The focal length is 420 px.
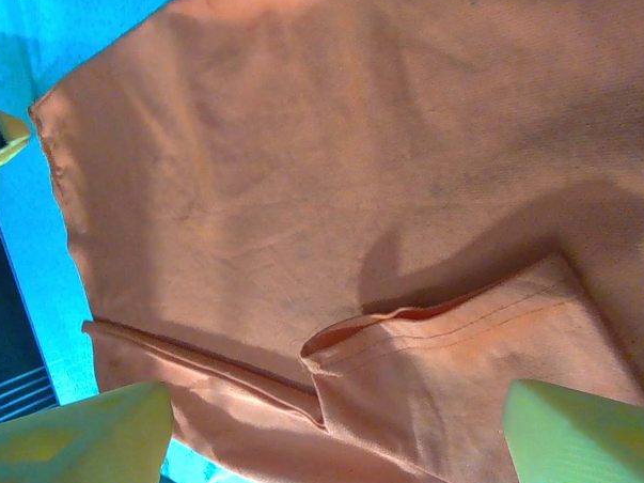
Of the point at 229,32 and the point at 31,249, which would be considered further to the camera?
the point at 31,249

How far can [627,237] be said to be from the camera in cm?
14.1

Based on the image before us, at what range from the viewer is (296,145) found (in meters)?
0.227

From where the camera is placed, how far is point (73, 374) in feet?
2.040

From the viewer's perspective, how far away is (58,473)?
5.8 cm

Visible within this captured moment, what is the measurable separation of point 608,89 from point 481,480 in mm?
183

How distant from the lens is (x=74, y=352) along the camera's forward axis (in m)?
0.588

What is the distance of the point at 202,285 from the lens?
0.323m

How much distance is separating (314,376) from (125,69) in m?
0.264

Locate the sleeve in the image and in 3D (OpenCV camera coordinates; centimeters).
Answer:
(457,349), at (6.4, 5.1, 19.4)

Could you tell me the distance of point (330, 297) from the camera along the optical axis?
0.784ft

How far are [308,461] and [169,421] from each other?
22.3 centimetres

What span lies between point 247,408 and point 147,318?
0.143m

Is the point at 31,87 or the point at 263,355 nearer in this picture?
the point at 263,355

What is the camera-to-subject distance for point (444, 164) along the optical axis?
0.579ft

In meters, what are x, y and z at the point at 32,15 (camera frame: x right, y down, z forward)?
(-0.271, -0.211, 0.396)

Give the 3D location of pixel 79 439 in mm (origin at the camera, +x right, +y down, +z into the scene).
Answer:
(-39, 32, 67)

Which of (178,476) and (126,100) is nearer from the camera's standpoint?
(126,100)
